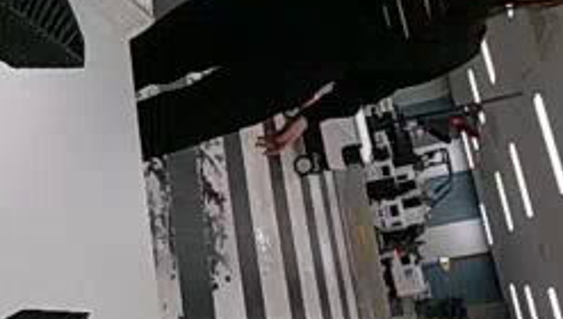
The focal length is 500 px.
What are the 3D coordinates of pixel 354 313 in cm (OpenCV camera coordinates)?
(88.3, 187.6, 594.9)

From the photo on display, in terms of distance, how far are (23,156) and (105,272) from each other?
0.162m

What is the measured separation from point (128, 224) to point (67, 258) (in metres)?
0.122

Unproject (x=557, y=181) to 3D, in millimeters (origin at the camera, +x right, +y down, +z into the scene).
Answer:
(3401, 276, 6191)

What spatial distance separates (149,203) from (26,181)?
1680 mm

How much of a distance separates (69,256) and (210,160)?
237.4 cm

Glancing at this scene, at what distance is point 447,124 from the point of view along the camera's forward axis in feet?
21.530

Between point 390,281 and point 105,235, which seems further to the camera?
point 390,281

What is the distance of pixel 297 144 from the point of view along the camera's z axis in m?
5.051

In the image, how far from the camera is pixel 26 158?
48.5 centimetres

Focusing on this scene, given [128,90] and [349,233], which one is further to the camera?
[349,233]

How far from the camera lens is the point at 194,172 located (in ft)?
8.643

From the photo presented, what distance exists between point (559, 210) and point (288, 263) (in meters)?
4.252

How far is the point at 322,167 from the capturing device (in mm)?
4845

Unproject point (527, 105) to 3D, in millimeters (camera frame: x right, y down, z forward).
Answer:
(3334, -718, 6854)

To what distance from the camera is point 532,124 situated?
679.2cm

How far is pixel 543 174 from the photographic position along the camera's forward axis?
22.289ft

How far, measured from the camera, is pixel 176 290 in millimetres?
2155

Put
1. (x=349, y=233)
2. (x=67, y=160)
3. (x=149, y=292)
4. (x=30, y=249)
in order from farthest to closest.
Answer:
(x=349, y=233)
(x=149, y=292)
(x=67, y=160)
(x=30, y=249)

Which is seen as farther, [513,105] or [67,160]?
[513,105]

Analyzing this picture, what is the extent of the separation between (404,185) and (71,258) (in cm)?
948.9

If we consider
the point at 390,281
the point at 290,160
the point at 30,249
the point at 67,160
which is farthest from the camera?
the point at 390,281

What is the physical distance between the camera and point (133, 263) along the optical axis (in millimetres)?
611
